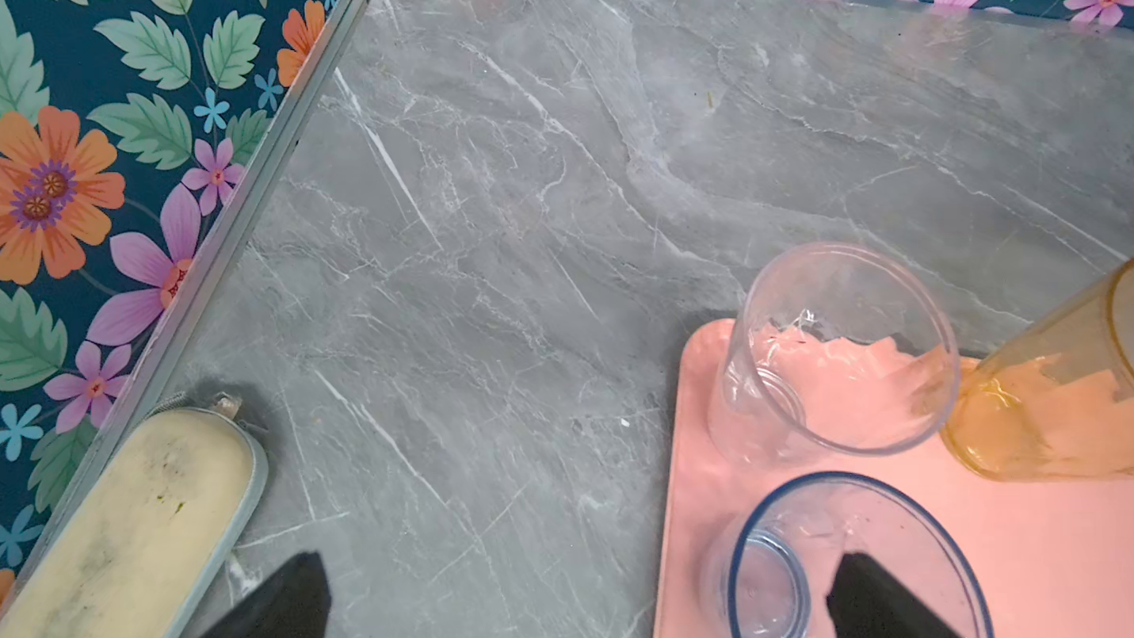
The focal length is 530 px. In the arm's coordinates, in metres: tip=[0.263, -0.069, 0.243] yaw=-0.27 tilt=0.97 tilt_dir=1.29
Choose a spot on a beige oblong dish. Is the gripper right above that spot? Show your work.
Beige oblong dish: pixel (83, 637)
Where the gripper would land: (586, 585)
Offset right in the image ≈ -0.245 m
Offset up in the image ≈ -0.020 m
Image right, in the arm's axes = (cos(yaw), sin(yaw)) = (cos(-0.27), sin(-0.27)) = (0.964, -0.267)
Image up, in the arm's axes = (-sin(yaw), cos(yaw)) = (0.267, 0.964)
Move = offset right × image right + offset up × image up = -0.245 × (0.964, -0.267) + (-0.020) × (0.267, 0.964) = (-0.242, 0.046) m
Goal = tip + move = (0.263, -0.069) + (-0.242, 0.046) = (0.021, -0.023) m
Length of the move = √((-0.242)² + 0.046²) = 0.246 m
Lined up (within 0.02 m)? 0.246 ≥ 0.02, so no
